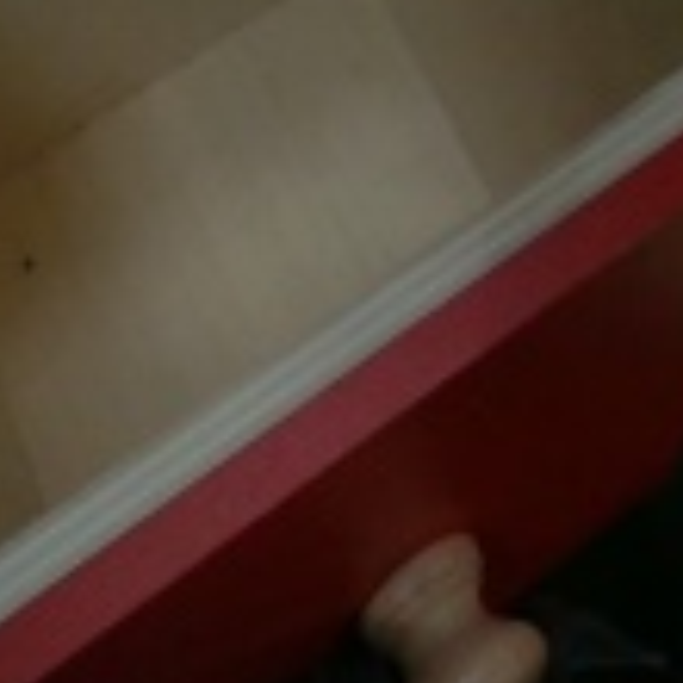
What's the camera's distance to the spot at x=319, y=251? -> 204 mm
Locate the drawer with one point. If something is missing from the image, reply unknown. -> x=239, y=214
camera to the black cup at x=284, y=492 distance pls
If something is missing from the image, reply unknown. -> unknown
